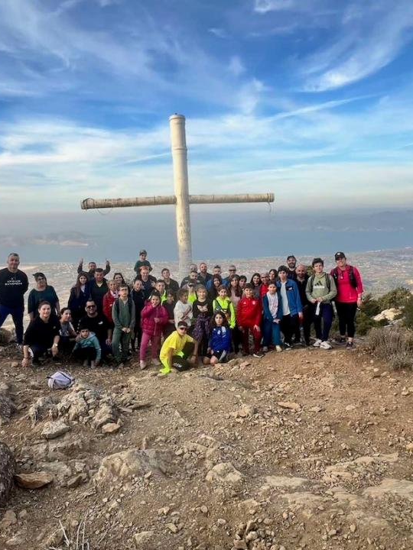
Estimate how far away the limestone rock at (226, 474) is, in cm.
332.2
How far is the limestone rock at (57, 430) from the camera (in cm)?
428.9
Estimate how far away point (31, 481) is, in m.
3.316
